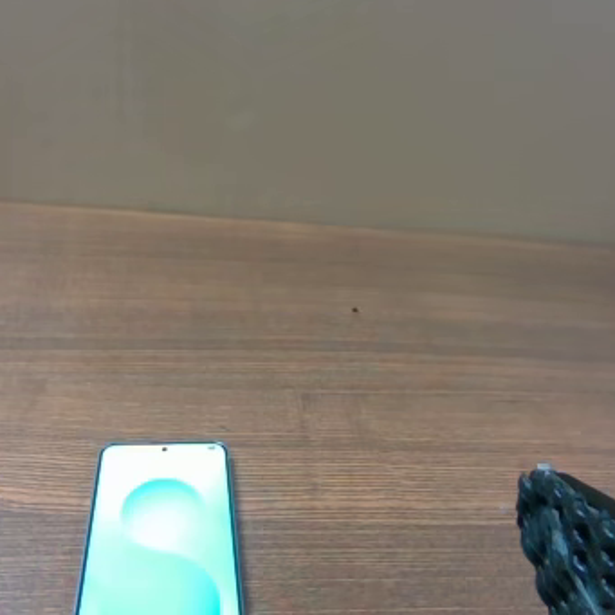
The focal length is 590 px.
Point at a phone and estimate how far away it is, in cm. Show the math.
Location: (161, 552)
Endpoints: (89, 528), (235, 528)
Apparent size = 235 - 89 = 146 px
Actual size ≈ 6.9 cm
Depth = focal length * actual size / apparent size = 590 * 6.9 / 146 = 27.9 cm
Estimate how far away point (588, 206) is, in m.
0.650
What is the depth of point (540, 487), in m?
0.100
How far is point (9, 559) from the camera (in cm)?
26.2
